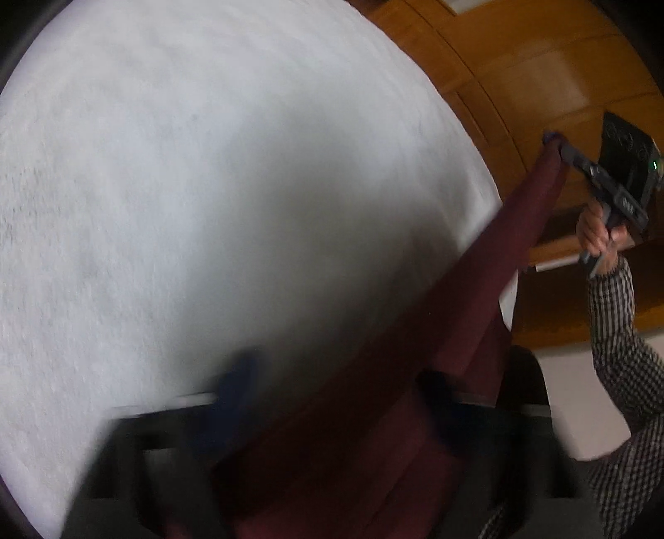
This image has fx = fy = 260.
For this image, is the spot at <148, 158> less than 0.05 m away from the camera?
no
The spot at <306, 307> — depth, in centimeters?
14.2 cm.
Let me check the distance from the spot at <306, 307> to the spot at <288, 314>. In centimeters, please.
That's roughly 1.2 cm.
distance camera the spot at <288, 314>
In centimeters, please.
It's roughly 13.5 cm from the lens.
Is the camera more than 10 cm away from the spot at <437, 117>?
yes
